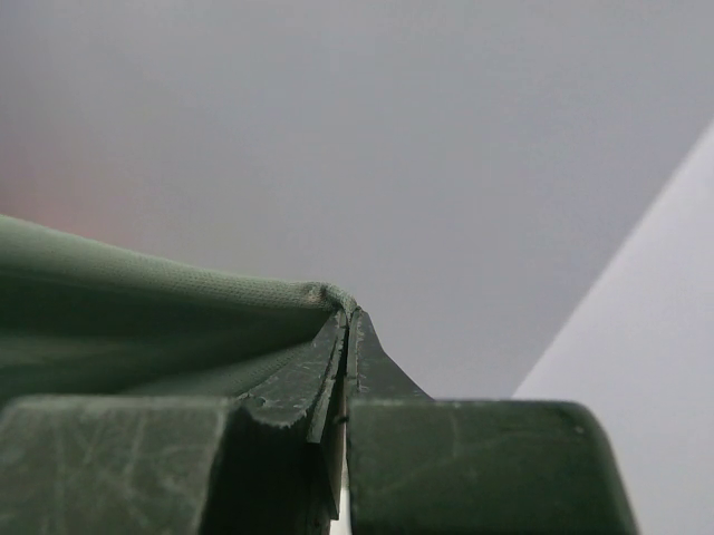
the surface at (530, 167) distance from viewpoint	664 mm.
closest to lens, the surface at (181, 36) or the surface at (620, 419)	The surface at (620, 419).
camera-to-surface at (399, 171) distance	711 mm.
